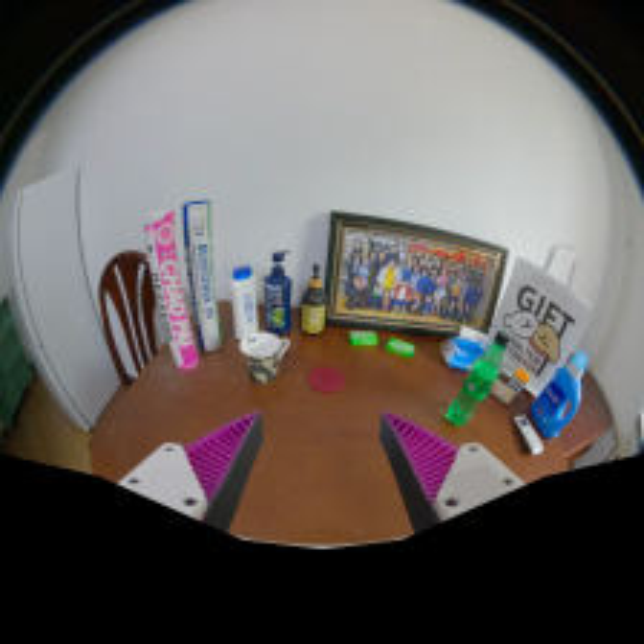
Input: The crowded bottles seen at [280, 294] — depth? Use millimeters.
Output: It's roughly 671 millimeters from the lens.
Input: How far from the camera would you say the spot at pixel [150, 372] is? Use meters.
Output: The spot at pixel [150, 372] sits about 0.546 meters away.
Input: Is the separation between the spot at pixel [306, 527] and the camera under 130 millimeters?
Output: no
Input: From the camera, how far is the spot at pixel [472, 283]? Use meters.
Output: It's 0.736 meters away.
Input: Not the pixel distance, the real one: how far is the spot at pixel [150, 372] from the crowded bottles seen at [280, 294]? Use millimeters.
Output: Around 421 millimeters, point to point.
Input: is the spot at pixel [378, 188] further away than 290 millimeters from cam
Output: yes
